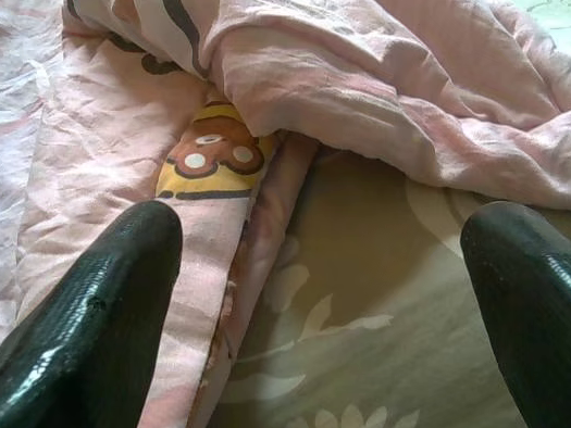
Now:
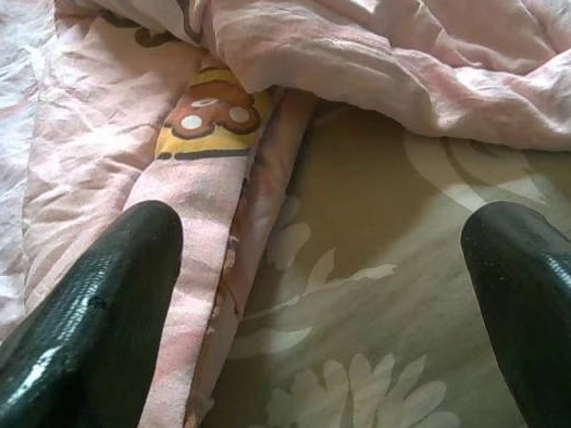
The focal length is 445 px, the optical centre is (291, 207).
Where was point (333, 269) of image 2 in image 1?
[329, 316]
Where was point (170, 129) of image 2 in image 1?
[172, 166]
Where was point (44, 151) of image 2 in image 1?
[43, 177]
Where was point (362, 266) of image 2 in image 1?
[359, 315]
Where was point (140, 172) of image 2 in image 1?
hidden
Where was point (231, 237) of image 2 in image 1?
[229, 282]
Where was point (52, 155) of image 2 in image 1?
[52, 182]
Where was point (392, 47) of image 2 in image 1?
[398, 95]
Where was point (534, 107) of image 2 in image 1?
[537, 164]
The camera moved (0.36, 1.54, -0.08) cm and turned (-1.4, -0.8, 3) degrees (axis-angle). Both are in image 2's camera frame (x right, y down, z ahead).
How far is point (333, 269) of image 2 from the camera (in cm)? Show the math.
In image 1: (329, 316)
Lens distortion: small
Without the rotation = (329, 316) rotated by (1.4, 0.8, -3) degrees = (340, 302)
Disparity in y = 302 − 269 = 33 px
Pixels from centre = 302 − 207 = 95 px
Depth = (focal length × move down − pixels from centre × move ahead) ÷ disparity = (445 × 1.54 − 95 × (-0.08)) ÷ 33 = (685.3 − (-7.6)) ÷ 33 = 692.9 ÷ 33 = 21.0 cm
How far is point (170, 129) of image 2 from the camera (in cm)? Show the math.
In image 1: (172, 166)
Lens distortion: small
Without the rotation = (172, 166) rotated by (1.4, 0.8, -3) degrees = (176, 161)
Disparity in y = 161 − 129 = 32 px
Pixels from centre = 161 − 207 = -46 px
Depth = (focal length × move down − pixels from centre × move ahead) ÷ disparity = (445 × 1.54 − (-46) × (-0.08)) ÷ 32 = (685.3 − 3.68) ÷ 32 = 681.62 ÷ 32 = 21.3 cm
